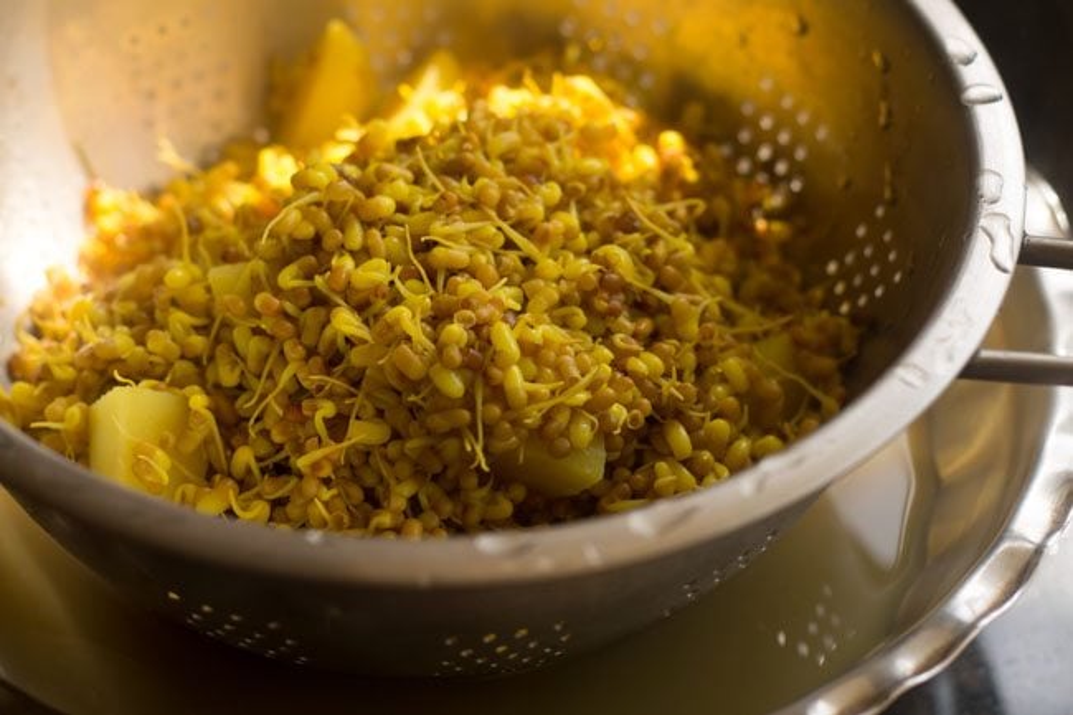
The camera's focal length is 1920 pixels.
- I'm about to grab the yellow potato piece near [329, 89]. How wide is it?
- 1.6 cm
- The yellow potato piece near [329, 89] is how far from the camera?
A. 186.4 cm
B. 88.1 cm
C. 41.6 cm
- C
